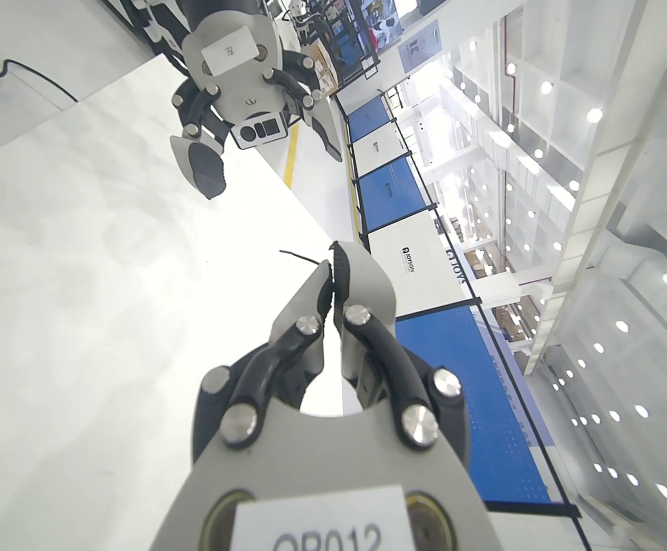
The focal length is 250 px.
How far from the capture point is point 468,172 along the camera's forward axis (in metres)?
5.64

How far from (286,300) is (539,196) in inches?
226.12

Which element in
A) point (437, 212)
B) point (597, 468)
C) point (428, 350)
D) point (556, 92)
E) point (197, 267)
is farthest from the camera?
point (597, 468)

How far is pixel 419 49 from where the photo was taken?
13.841 ft

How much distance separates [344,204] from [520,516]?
3.04 metres

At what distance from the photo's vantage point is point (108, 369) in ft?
0.67

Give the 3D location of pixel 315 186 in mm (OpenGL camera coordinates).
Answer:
(-216, 813, -2469)

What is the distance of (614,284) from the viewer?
156.08 inches

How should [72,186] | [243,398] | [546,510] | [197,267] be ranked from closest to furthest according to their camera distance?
[243,398], [72,186], [197,267], [546,510]

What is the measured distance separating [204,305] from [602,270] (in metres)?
6.08

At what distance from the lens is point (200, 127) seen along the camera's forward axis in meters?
0.18

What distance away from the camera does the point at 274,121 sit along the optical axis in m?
0.26

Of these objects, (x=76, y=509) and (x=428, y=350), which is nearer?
(x=76, y=509)

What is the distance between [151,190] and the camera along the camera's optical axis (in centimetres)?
29.0

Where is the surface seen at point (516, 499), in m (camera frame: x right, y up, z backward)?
(1.132, -1.494, -1.476)

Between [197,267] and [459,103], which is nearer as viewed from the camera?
[197,267]

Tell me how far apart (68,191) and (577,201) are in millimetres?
5271

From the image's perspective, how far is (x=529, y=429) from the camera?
164.9 centimetres

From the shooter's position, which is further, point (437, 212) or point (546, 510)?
point (437, 212)

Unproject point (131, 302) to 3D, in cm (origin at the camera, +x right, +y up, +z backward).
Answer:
(-20.8, -3.9, -23.4)

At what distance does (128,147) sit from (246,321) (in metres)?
0.27

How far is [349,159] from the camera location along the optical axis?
427.6cm

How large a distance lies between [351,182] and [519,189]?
150.05 inches
